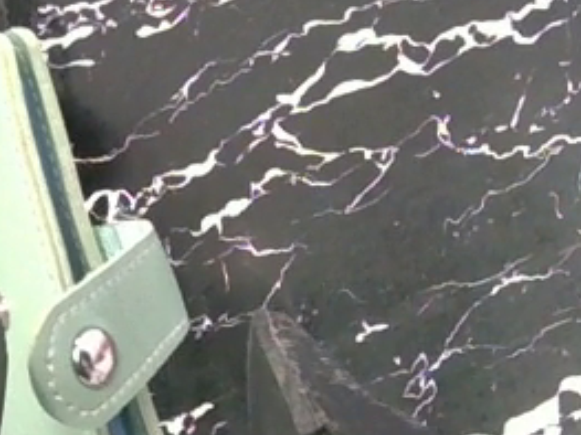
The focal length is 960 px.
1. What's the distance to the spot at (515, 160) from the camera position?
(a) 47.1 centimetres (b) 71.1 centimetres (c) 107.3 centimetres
a
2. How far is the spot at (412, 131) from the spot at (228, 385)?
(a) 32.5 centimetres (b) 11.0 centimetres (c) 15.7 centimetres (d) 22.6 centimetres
c
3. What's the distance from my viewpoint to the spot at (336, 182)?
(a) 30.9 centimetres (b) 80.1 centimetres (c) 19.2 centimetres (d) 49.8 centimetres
d
